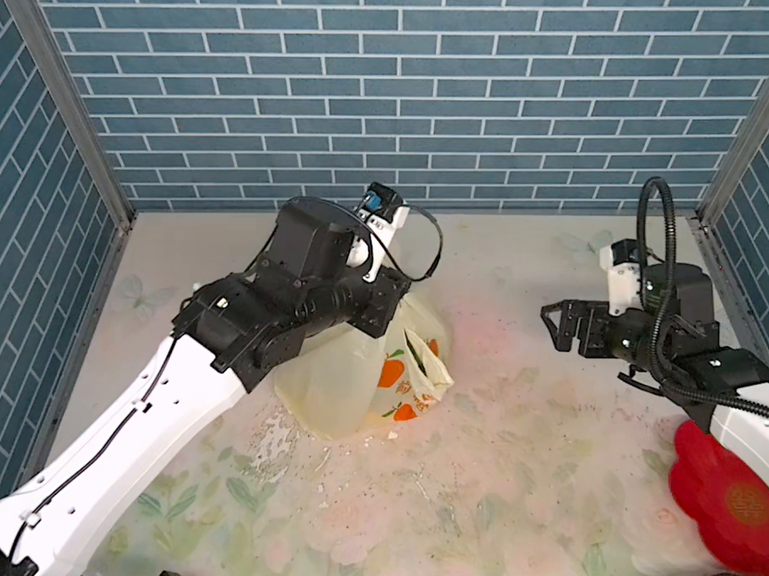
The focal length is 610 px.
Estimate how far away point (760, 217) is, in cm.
112.1
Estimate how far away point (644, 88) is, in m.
1.054
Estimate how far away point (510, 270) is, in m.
1.134
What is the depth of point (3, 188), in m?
0.894
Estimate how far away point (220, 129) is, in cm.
111.6
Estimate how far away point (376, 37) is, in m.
0.980
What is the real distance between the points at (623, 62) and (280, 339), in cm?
80.5
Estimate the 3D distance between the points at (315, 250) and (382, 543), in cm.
51.0
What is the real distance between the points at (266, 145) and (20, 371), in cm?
55.2
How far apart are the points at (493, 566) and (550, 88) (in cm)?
75.5
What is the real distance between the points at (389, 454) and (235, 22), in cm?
70.5
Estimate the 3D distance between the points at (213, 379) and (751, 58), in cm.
100.6
